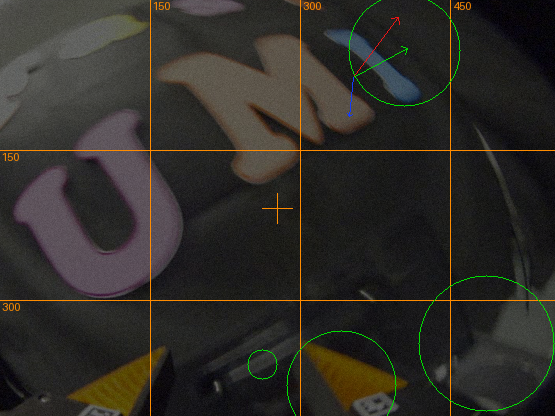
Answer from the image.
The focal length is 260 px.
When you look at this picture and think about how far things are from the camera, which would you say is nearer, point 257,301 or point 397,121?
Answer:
Point 257,301
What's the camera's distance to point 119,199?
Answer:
About 13.9 inches
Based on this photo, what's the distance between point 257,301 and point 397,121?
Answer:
About 20.6 inches
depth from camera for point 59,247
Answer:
About 12.2 inches
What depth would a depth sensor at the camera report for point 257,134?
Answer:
About 16.3 inches
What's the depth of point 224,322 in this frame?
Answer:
About 13.8 inches
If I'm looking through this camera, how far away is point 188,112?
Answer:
About 15.8 inches
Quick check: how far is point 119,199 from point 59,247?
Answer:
About 5.9 inches
